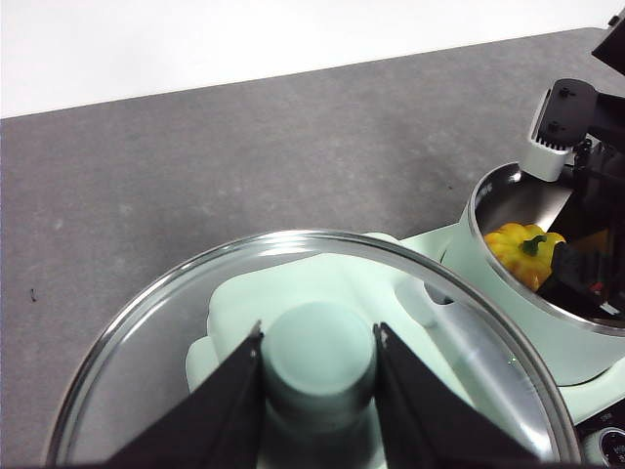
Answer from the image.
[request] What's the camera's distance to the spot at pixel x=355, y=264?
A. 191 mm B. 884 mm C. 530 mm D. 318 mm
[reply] A.
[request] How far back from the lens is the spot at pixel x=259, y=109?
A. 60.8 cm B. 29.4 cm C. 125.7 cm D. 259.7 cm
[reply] A.
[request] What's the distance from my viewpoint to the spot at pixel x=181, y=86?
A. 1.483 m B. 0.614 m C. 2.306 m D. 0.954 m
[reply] B.
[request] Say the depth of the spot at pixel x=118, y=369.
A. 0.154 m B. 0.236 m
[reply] A.
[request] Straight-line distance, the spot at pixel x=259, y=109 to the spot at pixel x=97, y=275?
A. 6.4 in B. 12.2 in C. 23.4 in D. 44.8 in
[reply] B.
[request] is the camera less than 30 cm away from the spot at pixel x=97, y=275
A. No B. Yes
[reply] A.
